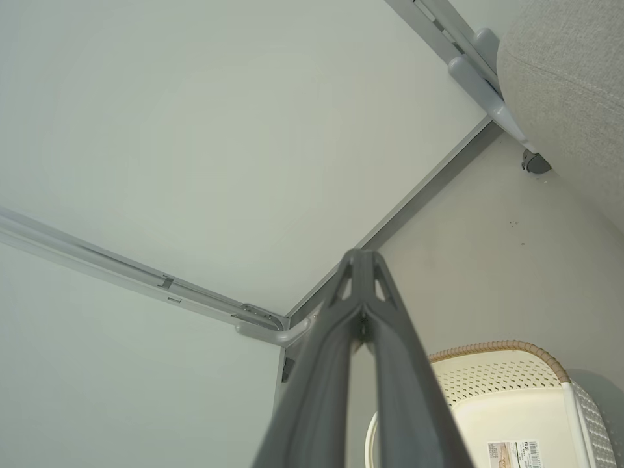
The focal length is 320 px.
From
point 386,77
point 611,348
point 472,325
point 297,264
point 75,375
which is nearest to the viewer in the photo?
point 611,348

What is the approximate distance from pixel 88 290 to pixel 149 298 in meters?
0.143

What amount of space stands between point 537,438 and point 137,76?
0.963m

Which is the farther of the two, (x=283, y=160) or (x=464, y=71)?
(x=283, y=160)

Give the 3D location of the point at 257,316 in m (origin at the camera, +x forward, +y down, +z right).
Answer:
(1.145, 0.289, -0.187)

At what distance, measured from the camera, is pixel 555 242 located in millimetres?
510

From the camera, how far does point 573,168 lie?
0.296 m

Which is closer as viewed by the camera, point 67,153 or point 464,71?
point 464,71

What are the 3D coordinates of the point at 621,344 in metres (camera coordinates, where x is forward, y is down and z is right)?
(0.373, 0.150, 0.416)

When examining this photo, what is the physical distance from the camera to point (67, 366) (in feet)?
2.500

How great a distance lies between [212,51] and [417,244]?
0.655 meters

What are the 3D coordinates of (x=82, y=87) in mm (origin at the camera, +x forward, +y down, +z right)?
(717, -311, -482)

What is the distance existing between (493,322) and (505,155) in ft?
1.314

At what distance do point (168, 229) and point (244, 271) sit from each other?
0.823ft

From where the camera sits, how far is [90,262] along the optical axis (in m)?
0.955

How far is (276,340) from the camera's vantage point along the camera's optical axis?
106.8 cm

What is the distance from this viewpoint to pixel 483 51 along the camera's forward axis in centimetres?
61.2

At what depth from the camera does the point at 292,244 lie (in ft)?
3.210

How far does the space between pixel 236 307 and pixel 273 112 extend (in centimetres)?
69.0

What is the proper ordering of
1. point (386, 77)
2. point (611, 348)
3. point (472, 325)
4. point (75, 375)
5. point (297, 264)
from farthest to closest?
point (297, 264), point (75, 375), point (386, 77), point (472, 325), point (611, 348)

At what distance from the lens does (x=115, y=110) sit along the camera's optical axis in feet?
2.450

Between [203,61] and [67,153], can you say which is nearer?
[203,61]

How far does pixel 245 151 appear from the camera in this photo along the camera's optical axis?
79.6 cm
